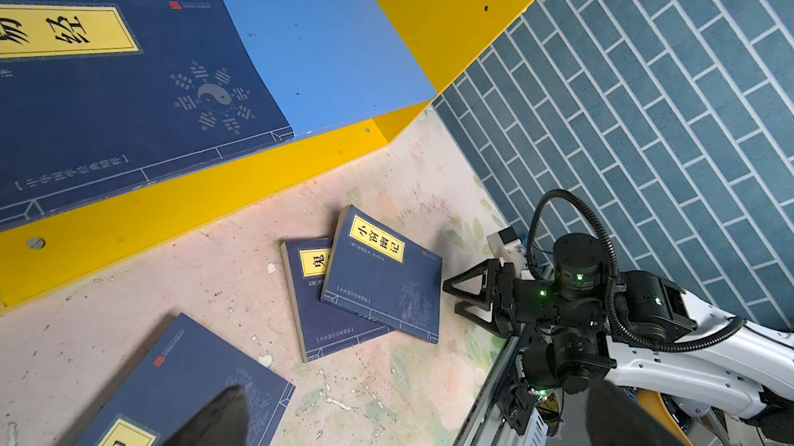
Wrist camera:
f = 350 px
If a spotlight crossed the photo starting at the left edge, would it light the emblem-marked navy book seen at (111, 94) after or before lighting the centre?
before
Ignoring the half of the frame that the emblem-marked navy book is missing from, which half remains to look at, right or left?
left
